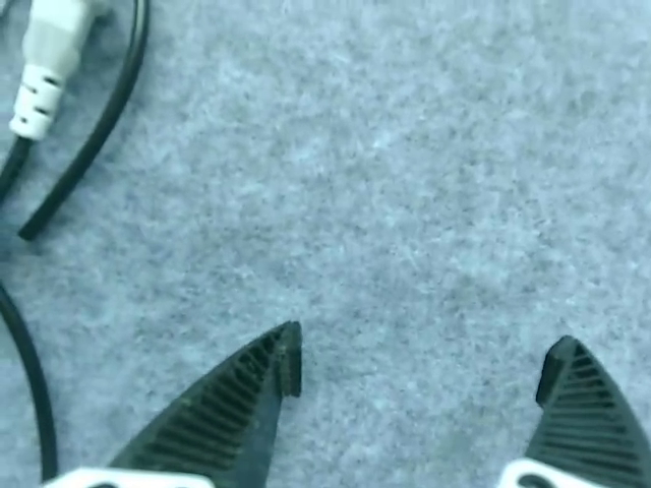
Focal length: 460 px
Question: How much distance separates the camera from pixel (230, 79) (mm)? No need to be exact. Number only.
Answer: 119

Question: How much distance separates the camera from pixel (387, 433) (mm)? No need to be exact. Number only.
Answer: 122

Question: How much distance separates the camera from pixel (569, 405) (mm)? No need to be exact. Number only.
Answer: 86

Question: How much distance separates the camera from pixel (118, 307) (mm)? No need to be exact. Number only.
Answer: 115

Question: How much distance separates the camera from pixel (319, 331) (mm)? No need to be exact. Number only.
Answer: 121

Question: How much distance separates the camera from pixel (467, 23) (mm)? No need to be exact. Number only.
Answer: 126

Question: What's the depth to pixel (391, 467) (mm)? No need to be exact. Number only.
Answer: 122

